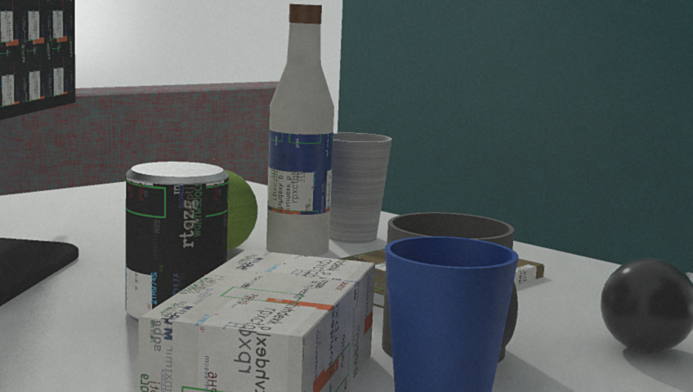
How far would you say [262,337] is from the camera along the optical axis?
0.535 m

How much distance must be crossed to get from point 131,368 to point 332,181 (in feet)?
1.310

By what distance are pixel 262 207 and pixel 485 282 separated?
644 mm

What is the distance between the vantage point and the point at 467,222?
741 mm

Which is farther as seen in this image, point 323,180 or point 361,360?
point 323,180

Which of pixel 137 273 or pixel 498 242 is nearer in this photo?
pixel 498 242

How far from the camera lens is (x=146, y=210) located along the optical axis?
725 millimetres

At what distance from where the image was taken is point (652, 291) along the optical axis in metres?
0.699

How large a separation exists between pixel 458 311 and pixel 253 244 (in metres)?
0.466

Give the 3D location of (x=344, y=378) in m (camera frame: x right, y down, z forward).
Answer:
(-0.001, 0.111, 0.629)

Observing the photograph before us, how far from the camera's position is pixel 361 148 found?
996mm

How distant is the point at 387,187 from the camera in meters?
1.528

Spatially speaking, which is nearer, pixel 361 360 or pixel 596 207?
pixel 361 360

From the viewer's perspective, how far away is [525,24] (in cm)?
133.3

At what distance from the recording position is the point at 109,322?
74.8cm

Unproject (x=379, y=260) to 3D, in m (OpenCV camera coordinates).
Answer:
(0.029, 0.057, 0.911)

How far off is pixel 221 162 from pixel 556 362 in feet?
4.849
